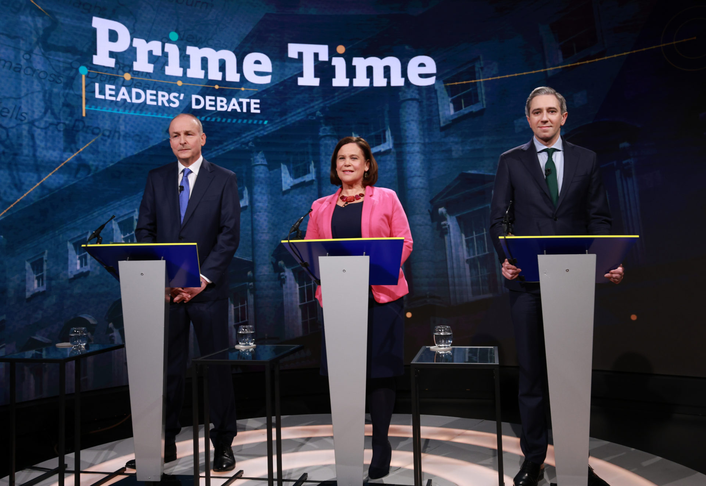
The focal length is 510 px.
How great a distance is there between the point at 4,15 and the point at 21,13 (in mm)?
119

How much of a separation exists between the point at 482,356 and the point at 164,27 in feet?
12.8

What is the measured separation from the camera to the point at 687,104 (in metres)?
4.16

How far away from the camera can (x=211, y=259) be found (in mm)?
2859

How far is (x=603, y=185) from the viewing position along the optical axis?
104 inches

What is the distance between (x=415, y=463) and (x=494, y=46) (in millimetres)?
3896

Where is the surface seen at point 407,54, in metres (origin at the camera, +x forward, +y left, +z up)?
(4.78, -0.52, 1.78)

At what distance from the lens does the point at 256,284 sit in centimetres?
459

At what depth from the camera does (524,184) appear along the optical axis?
266cm

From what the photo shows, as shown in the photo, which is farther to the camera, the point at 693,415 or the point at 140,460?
the point at 693,415

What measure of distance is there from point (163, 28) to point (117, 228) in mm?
1774

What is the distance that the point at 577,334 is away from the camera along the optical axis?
220 cm

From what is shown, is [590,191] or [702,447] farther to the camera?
[702,447]

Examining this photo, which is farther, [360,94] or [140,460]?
[360,94]

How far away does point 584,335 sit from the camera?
2193 millimetres

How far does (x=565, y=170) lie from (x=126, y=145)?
11.3 ft

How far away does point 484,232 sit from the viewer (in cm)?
464

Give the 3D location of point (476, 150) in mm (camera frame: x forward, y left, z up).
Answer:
(4703, -1152, 861)

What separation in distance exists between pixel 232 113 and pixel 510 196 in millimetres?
2847

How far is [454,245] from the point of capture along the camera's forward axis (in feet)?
15.3

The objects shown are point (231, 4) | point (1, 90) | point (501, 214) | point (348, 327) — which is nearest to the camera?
point (348, 327)

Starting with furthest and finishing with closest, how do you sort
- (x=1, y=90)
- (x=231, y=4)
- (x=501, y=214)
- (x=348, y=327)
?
1. (x=231, y=4)
2. (x=1, y=90)
3. (x=501, y=214)
4. (x=348, y=327)

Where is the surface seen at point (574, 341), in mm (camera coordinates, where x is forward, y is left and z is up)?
(2199, -966, -430)
